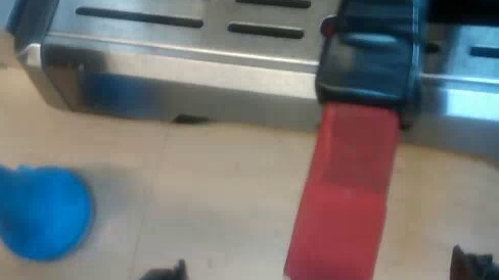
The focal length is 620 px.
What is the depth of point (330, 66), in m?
0.16
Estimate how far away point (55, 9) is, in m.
0.31
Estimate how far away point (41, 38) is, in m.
0.30
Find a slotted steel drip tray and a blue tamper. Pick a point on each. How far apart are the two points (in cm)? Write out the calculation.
Slotted steel drip tray: pixel (184, 1), depth ≈ 29.6 cm
Blue tamper: pixel (31, 211), depth ≈ 30.4 cm
Difference across the image ≈ 12.5 cm
Depth difference = 30.4 - 29.6 = 0.8 cm
Straight-line distance = √(difference across the image² + depth difference²) = √(12.5² + 0.8²) = 12.5 cm
